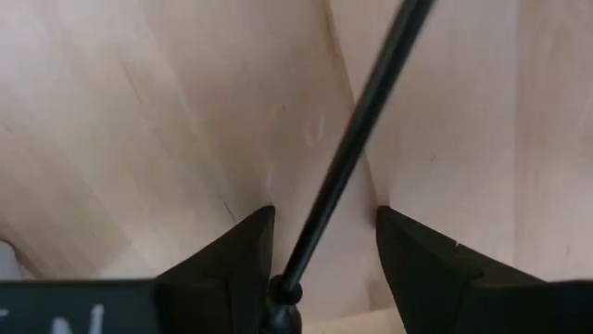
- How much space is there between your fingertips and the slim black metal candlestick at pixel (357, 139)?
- 0.033 m.
